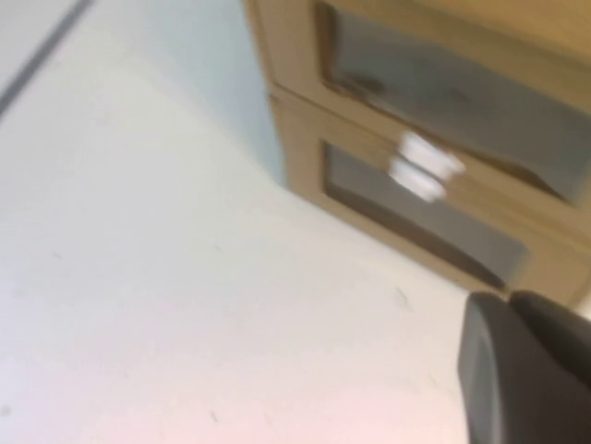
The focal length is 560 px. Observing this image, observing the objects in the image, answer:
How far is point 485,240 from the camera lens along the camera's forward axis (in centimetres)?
42.1

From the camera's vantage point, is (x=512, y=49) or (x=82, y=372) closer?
(x=512, y=49)

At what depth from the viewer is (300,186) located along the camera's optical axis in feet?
1.783

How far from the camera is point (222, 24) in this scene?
0.711m

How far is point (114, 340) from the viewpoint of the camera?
20.96 inches

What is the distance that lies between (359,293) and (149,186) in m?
0.263

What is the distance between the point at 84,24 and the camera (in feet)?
2.485

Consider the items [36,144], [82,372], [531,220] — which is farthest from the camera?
[36,144]

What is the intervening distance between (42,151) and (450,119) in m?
0.506

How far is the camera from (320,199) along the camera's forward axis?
53.9cm

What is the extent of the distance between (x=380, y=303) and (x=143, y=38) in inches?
18.57

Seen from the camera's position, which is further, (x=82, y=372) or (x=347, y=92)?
(x=82, y=372)

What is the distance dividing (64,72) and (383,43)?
1.752 ft

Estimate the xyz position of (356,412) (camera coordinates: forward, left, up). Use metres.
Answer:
(0.465, -0.058, -0.148)

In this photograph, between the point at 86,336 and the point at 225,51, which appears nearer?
the point at 86,336

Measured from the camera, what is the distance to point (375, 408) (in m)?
0.464

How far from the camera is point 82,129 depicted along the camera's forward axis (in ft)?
2.193

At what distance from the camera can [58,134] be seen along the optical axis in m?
0.672

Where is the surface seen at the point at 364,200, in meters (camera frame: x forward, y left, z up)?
(0.495, -0.069, 0.030)

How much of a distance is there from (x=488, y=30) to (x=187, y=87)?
1.547 ft

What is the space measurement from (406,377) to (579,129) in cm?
26.1

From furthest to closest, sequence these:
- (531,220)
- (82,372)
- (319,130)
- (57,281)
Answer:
(57,281) > (82,372) > (319,130) > (531,220)

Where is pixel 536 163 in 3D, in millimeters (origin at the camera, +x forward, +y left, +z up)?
(321, -143, 41)
